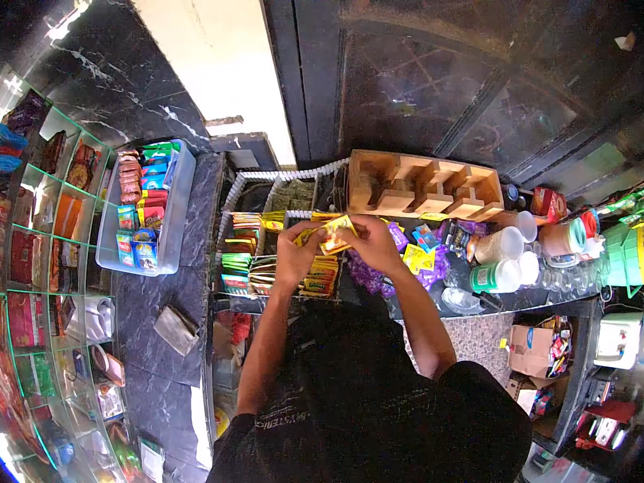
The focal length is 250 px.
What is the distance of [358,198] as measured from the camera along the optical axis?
2.209 ft

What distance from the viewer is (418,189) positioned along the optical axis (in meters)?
0.706

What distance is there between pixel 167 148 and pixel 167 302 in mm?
376

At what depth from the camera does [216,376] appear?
3.414 ft

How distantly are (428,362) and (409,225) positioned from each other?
42.3 centimetres

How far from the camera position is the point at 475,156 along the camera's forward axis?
2.009 feet

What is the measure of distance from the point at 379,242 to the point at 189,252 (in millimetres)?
421

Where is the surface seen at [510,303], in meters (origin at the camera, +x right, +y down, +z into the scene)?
(0.680, 0.224, 0.678)

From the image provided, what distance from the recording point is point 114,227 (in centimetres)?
49.7

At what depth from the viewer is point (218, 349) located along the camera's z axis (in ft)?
3.526

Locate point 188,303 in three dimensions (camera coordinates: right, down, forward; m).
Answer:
(-0.307, 0.145, 0.498)

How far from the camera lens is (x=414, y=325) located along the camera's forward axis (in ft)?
1.362

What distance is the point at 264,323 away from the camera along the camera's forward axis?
15.95 inches

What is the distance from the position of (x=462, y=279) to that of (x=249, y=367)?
669 mm

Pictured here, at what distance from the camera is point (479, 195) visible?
0.662 metres

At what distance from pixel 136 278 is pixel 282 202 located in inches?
18.28

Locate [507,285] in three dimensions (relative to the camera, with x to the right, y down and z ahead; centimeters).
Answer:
(51.7, 12.3, 53.9)
